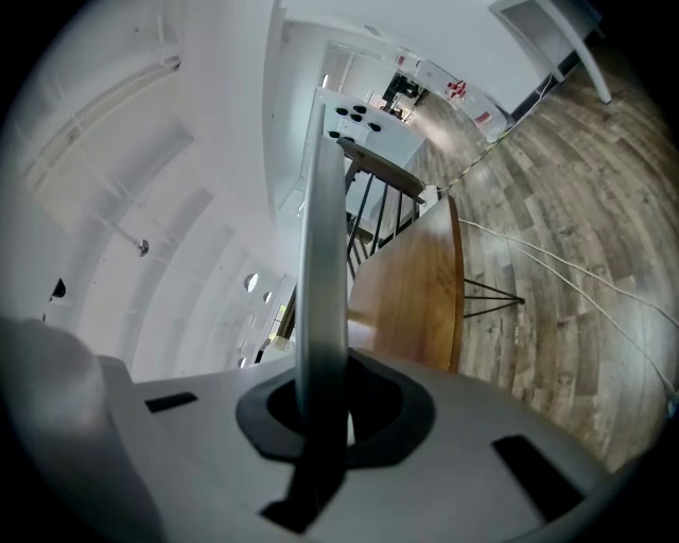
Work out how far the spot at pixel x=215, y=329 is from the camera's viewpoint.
approx. 418.5 centimeters

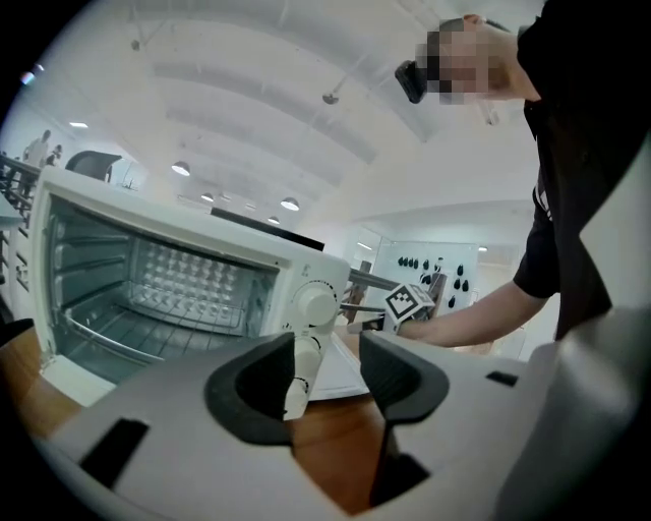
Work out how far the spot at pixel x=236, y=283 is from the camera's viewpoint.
approx. 33.7 centimeters

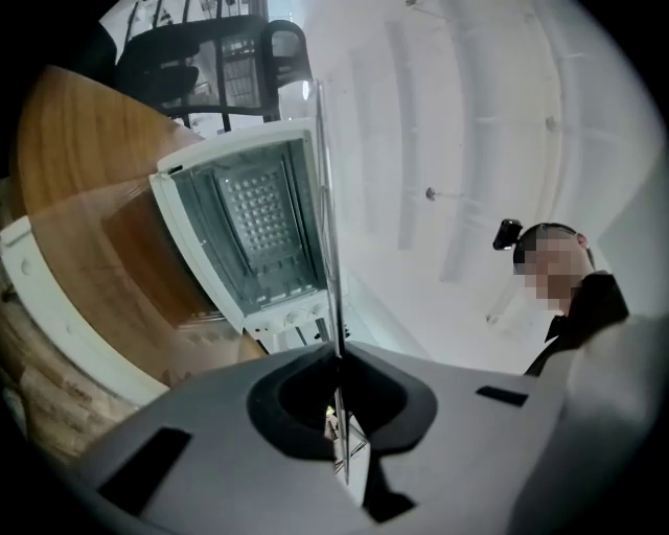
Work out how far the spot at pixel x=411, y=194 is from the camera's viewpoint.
approx. 302.1 centimeters

